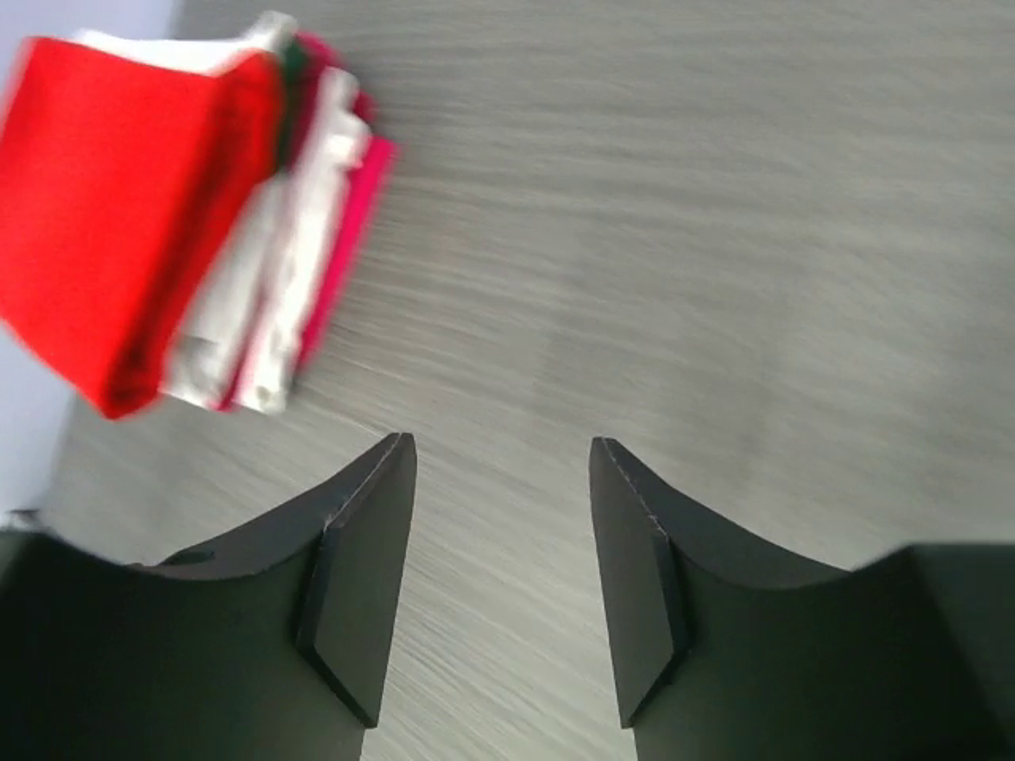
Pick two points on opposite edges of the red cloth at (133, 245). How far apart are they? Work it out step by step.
True size ≈ 20.0 cm
Edges: (122, 415), (145, 65)
Size in pixels = √((145 − 122)² + (415 − 65)²) = 351 px
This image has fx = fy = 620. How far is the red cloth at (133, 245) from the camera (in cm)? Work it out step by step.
Depth = focal length × true size / size in pixels = 620 × 20.0 / 351 = 35.3 cm
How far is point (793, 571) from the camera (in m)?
0.072
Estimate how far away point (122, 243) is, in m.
0.332
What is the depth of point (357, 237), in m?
0.399
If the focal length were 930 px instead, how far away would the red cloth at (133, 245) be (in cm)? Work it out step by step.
Depth = focal length × true size / size in pixels = 930 × 20.0 / 351 = 53.0 cm
